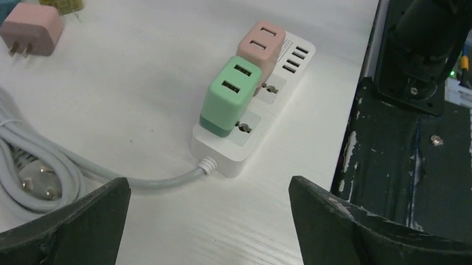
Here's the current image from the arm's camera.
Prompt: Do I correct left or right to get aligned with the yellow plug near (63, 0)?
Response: Left

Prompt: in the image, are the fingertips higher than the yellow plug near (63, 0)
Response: No

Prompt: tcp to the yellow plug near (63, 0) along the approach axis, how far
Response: Approx. 23.7 centimeters

